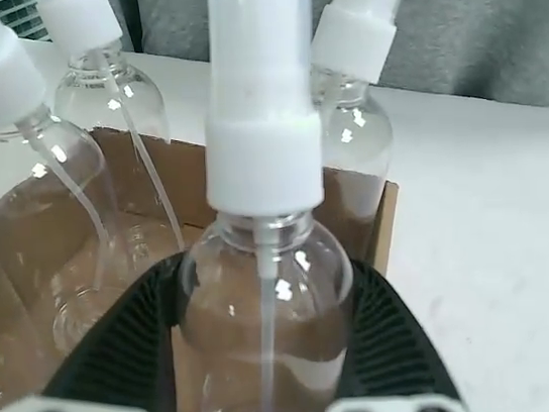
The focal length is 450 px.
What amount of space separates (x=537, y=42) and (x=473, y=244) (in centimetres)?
18.7

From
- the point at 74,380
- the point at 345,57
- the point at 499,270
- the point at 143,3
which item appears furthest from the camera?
the point at 143,3

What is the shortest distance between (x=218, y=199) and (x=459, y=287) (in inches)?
6.42

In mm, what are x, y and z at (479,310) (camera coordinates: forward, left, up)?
(211, -95, -48)

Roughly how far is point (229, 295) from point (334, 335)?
0.093 feet

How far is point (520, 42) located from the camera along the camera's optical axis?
1.114 feet

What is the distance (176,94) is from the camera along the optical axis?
37.0 centimetres

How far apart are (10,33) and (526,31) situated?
13.36 inches

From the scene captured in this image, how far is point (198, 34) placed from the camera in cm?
42.0

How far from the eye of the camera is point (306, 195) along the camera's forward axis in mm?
100

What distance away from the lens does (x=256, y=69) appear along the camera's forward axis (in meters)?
0.090

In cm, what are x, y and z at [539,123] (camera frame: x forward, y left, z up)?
(34.4, -19.7, 6.1)

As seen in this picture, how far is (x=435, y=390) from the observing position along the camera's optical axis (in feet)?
0.271

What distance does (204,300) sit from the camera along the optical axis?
0.111 meters

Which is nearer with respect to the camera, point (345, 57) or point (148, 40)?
point (345, 57)

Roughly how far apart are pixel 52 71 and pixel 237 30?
37.8 cm

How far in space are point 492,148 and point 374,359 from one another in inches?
10.53

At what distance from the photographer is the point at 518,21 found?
0.329m

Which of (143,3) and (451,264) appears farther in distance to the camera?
(143,3)

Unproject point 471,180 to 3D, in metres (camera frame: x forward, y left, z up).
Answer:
(0.288, -0.124, 0.016)

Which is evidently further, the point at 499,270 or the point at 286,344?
the point at 499,270

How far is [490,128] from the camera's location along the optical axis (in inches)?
13.28

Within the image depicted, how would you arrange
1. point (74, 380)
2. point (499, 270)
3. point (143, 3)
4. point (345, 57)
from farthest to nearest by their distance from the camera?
point (143, 3) → point (499, 270) → point (345, 57) → point (74, 380)
